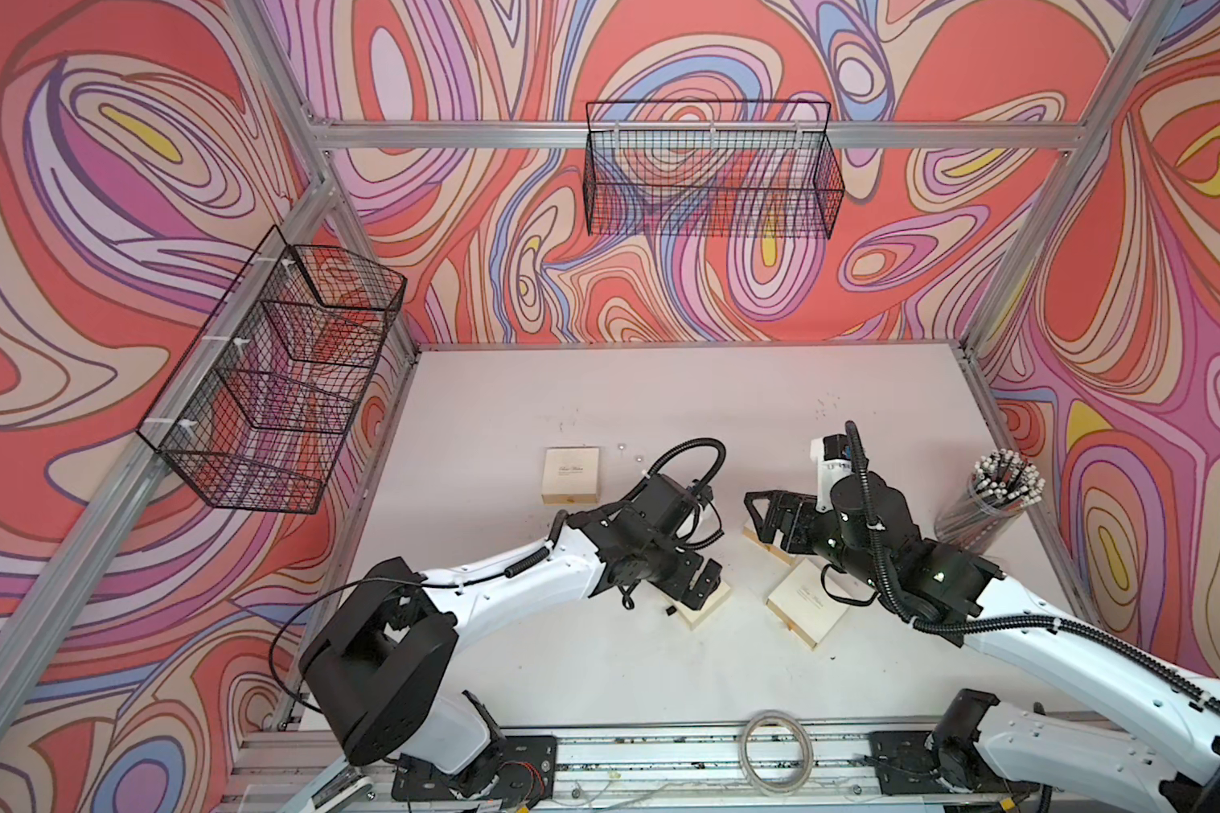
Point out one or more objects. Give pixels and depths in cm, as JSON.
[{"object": "cup of pencils", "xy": [998, 487], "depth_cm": 80.6}, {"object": "coiled clear cable", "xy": [797, 725], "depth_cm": 76.2}]
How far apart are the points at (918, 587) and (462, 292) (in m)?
0.95
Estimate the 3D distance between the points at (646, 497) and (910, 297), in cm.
79.3
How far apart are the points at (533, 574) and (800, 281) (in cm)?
82.7
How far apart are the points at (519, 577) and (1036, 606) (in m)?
0.45
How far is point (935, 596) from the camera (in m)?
0.55
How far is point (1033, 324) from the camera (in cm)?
106.6
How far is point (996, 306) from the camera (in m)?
1.17
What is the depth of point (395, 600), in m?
0.45
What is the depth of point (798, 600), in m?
0.86
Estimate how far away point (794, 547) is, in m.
0.68
